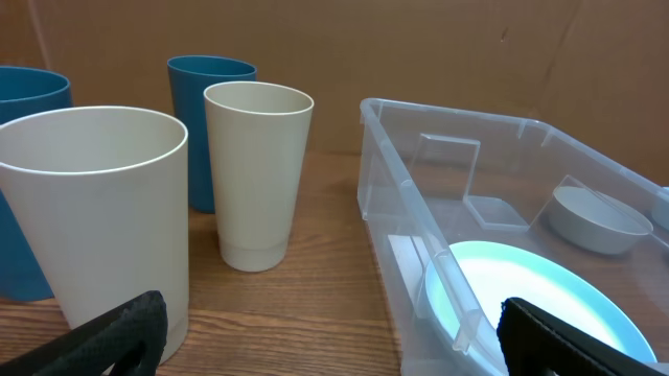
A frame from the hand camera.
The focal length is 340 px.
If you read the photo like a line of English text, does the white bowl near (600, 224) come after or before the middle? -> after
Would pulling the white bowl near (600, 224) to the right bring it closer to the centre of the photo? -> no
